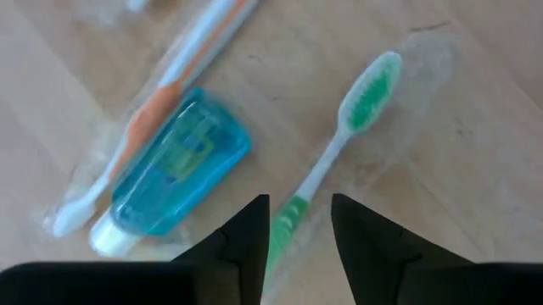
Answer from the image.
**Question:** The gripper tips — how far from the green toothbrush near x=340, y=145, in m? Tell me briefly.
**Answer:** 0.032 m from the fingertips.

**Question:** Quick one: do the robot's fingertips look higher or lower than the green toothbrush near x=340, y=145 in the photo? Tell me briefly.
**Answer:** In the photo, the robot's fingertips appear lower than the green toothbrush near x=340, y=145.

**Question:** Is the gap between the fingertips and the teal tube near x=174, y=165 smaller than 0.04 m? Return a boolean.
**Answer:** false

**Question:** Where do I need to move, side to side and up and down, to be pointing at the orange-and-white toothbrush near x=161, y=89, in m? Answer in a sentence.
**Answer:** The move is 0.064 m left and 0.040 m up.

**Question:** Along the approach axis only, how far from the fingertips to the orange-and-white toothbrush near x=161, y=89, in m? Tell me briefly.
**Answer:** Still 0.038 m.

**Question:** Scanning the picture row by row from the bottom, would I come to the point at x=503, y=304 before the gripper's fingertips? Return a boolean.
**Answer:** True.

